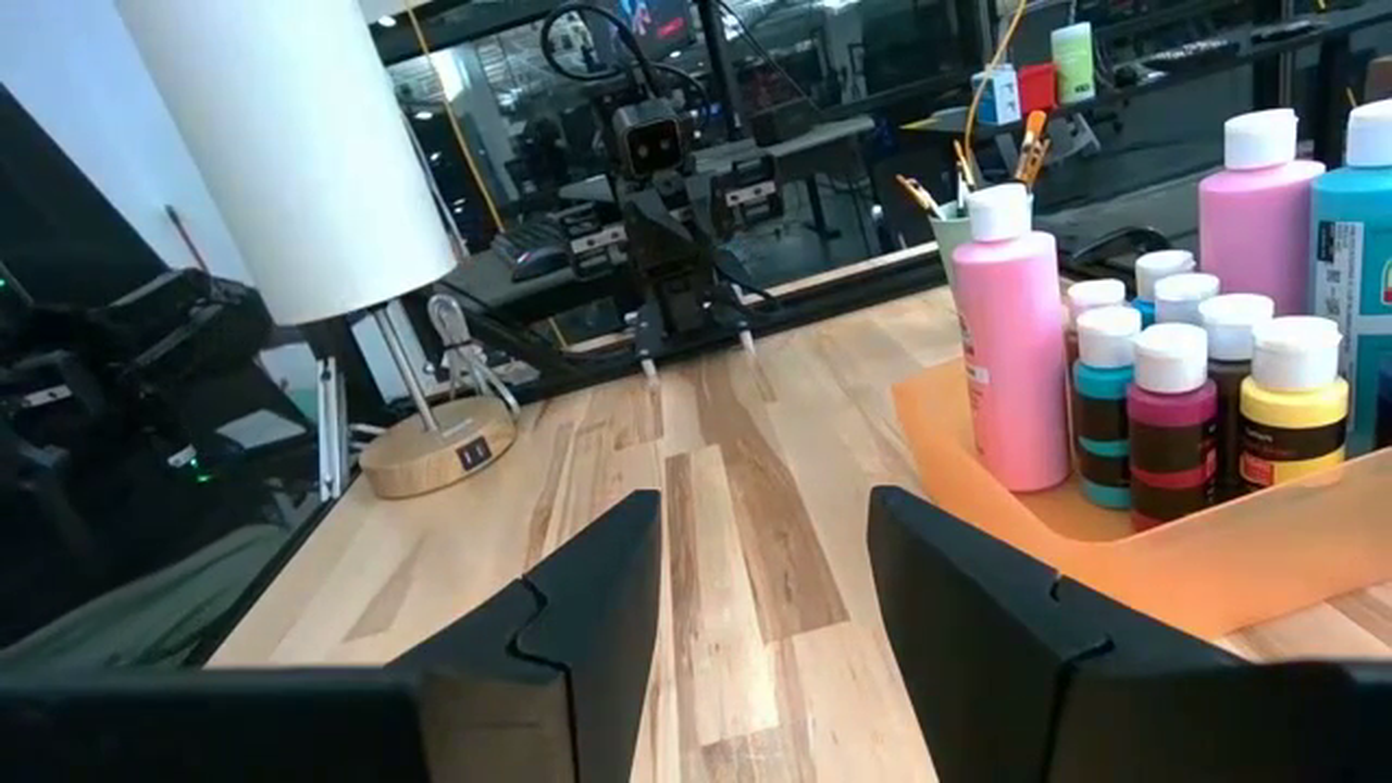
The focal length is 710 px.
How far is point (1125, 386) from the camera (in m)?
0.327
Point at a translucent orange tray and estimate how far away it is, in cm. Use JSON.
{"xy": [1284, 547], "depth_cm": 25.8}
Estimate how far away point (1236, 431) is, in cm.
30.2
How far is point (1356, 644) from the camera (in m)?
0.257
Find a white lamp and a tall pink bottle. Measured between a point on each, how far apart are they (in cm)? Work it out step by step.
White lamp: pixel (268, 72), depth: about 49.9 cm
Tall pink bottle: pixel (1008, 259), depth: about 34.0 cm
Offset in the image plane: about 49.0 cm
Depth offset = 49.9 - 34.0 = 15.9 cm
Total distance = sqrt(offset in the image plane^2 + depth offset^2) = sqrt(49.0^2 + 15.9^2) = 51.5 cm
